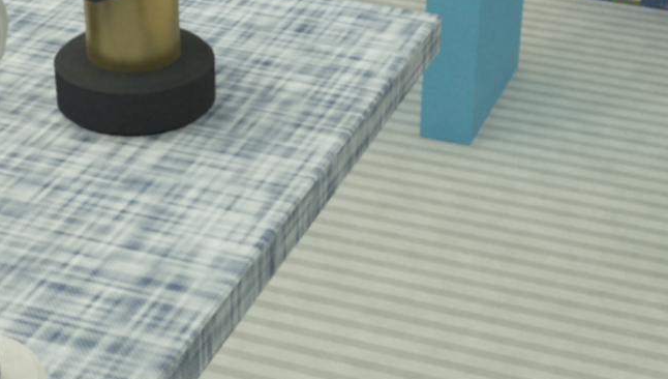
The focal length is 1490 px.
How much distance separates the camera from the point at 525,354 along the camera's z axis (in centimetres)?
219.4

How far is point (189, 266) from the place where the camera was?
785mm

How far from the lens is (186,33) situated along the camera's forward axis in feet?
3.14

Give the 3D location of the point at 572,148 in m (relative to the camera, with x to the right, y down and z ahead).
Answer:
(0.441, -0.075, 2.746)

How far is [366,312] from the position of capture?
7.485 ft

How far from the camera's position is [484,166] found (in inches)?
105.63

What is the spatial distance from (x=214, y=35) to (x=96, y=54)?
0.15m

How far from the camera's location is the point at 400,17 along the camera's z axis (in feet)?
3.52

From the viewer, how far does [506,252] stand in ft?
7.99

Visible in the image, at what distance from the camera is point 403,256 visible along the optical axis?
2.42 m

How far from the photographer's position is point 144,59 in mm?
903

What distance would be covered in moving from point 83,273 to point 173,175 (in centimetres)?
11.1

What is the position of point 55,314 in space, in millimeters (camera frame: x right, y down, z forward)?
(-139, 62, 746)

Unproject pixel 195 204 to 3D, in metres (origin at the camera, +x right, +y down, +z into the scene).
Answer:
(-0.078, 0.008, 0.840)
